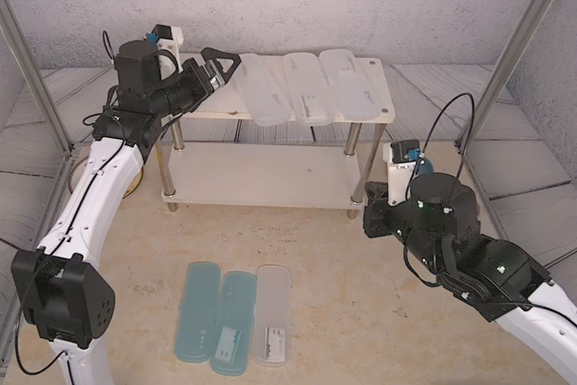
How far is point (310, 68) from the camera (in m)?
0.876
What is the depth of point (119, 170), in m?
0.557
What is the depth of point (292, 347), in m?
0.858
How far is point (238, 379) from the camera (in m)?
0.823
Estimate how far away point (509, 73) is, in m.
1.062
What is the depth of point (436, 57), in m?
1.065
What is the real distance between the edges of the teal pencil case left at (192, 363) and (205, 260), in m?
0.226
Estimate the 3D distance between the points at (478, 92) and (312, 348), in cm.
81.0
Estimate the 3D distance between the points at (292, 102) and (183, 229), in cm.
44.3
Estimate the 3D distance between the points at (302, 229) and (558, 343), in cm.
64.5
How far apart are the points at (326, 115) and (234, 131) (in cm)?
48.9
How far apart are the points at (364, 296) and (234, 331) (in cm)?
29.7
